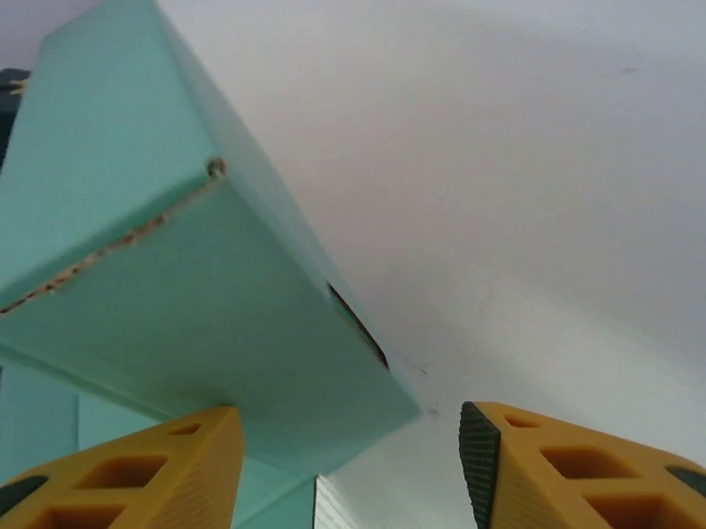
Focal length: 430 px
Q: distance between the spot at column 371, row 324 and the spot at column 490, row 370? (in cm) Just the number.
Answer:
7.1
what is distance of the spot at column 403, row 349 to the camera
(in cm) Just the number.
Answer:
23.9
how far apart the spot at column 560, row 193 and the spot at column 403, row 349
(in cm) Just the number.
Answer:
11.8
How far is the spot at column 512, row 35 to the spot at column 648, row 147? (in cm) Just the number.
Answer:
11.2
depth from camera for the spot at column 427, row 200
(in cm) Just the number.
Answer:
26.0
